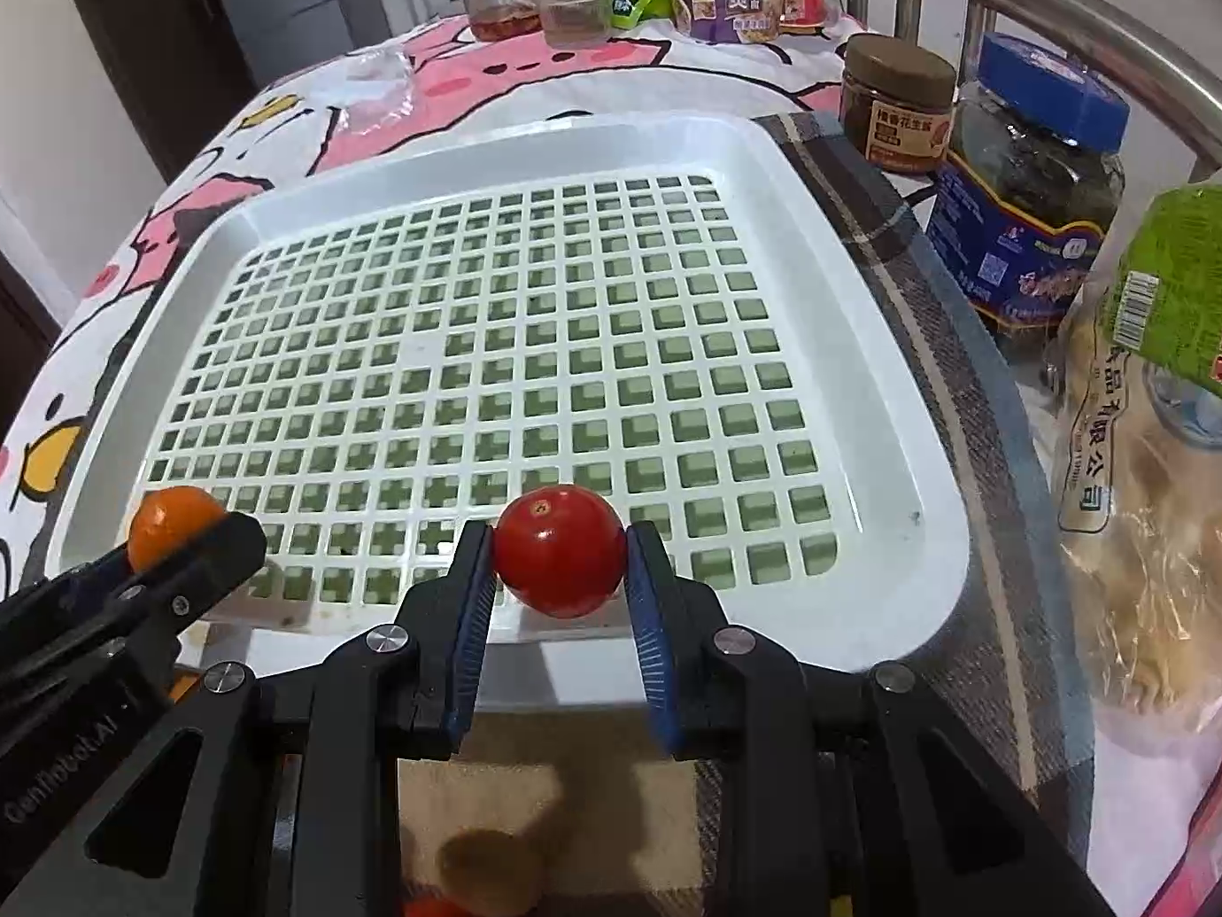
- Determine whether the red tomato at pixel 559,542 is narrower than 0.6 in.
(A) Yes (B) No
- B
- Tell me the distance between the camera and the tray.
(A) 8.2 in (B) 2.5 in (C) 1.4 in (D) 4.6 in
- A
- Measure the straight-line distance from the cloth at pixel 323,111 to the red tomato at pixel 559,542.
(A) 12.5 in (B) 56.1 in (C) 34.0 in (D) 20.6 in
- D
